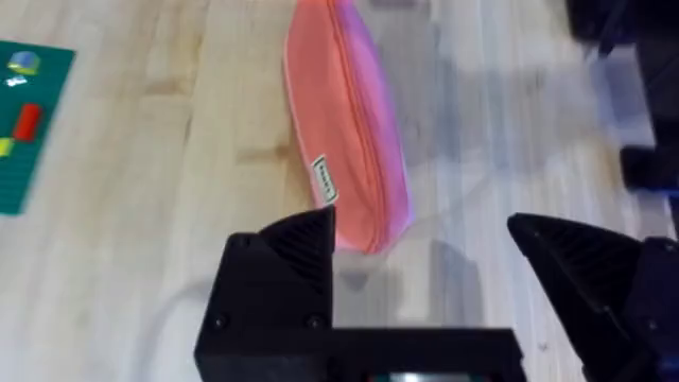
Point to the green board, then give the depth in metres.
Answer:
(30, 168), 0.326 metres

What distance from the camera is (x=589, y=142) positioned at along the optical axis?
0.38m

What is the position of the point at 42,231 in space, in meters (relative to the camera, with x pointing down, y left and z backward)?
(0.030, 0.239, -0.315)

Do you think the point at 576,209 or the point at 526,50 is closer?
the point at 576,209

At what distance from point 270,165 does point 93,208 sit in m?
0.15

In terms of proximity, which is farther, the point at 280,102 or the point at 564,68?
the point at 564,68

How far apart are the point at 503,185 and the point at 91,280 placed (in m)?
0.36

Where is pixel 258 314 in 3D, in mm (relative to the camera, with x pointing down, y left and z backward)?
(37, 24, -120)

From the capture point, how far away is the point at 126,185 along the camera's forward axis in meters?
0.33

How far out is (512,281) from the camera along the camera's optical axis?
333 mm

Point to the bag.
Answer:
(345, 117)

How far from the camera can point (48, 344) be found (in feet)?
0.97

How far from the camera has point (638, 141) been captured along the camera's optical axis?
38.5cm

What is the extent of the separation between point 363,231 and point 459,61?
0.23 metres

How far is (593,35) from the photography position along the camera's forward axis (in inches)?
16.45

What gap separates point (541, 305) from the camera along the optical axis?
0.33m

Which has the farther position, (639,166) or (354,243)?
(639,166)

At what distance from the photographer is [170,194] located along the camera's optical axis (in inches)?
13.03

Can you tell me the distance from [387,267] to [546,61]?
27.9 cm
